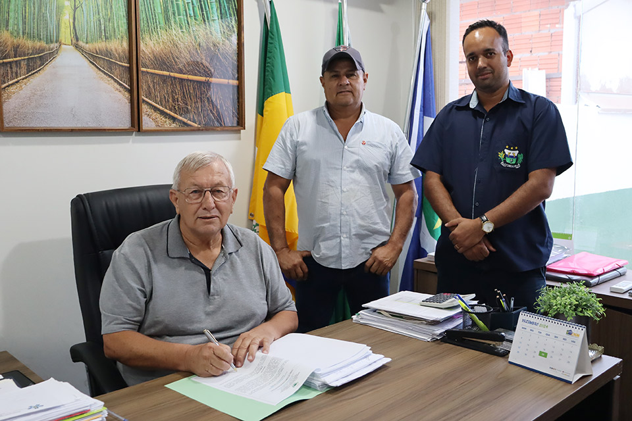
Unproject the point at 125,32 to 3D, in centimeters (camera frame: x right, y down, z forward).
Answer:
(-81, -75, 234)

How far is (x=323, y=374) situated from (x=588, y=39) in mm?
2494

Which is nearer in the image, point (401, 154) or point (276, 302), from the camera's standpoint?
point (276, 302)

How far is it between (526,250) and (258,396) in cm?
126

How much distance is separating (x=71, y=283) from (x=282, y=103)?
1.30m

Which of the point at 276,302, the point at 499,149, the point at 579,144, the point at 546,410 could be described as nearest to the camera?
the point at 546,410

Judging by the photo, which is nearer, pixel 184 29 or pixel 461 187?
pixel 461 187

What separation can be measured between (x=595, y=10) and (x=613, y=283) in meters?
1.41

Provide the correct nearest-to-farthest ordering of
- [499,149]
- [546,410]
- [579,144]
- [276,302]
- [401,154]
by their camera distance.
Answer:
[546,410]
[276,302]
[499,149]
[401,154]
[579,144]

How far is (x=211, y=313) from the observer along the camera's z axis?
160 centimetres

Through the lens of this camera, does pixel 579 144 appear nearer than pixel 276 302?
No

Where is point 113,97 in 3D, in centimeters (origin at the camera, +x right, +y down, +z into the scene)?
(-85, -48, 233)

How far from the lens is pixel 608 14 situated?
2.82 meters

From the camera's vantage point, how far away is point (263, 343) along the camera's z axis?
1492 millimetres

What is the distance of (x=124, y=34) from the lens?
2.34 metres

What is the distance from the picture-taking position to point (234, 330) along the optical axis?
163 centimetres

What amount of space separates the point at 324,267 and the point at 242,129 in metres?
0.88

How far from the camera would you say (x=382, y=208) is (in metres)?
2.45

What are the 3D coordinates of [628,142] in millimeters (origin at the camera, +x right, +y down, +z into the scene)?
(1611, -351, 2852)

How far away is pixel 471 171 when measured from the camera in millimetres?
2137

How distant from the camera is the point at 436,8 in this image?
338 centimetres

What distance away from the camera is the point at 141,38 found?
7.82ft

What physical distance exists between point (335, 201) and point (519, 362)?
3.81 ft
